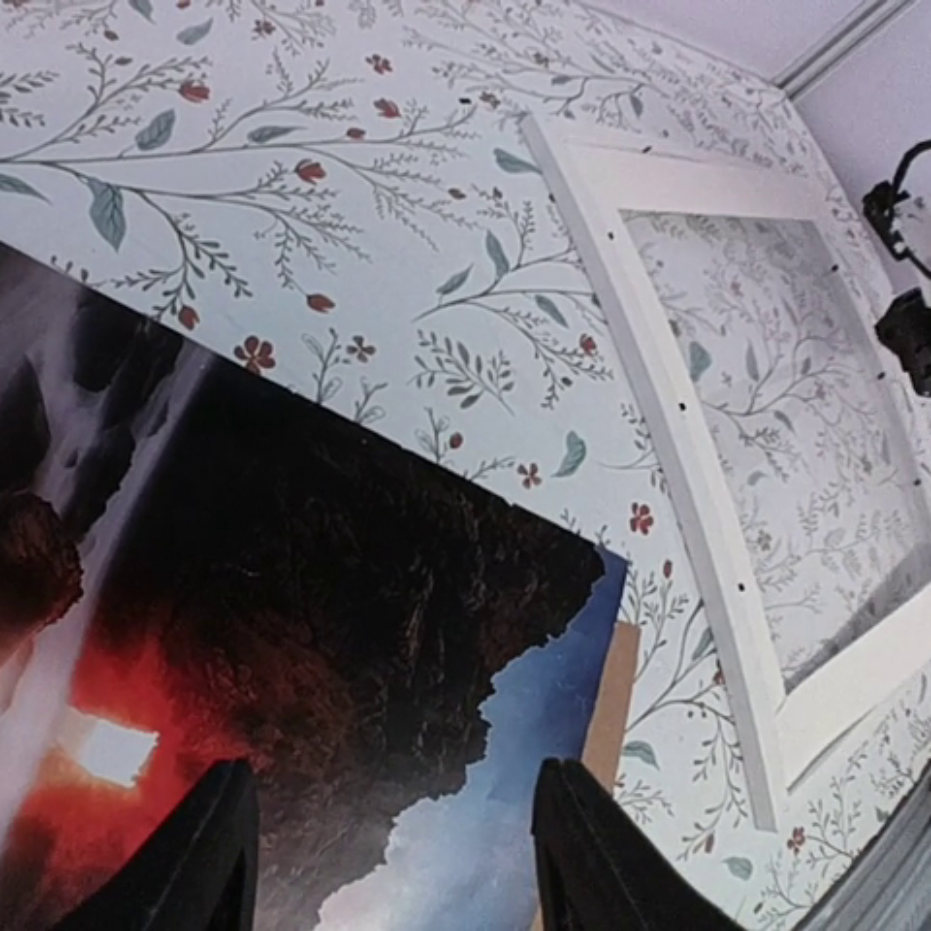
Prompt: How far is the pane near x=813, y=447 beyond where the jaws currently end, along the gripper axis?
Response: 0.302 m.

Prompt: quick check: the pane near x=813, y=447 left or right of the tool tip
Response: Pretty sure it's right.

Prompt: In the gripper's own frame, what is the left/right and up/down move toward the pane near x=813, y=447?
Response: You'd move 0.290 m to the right and 0.078 m down.

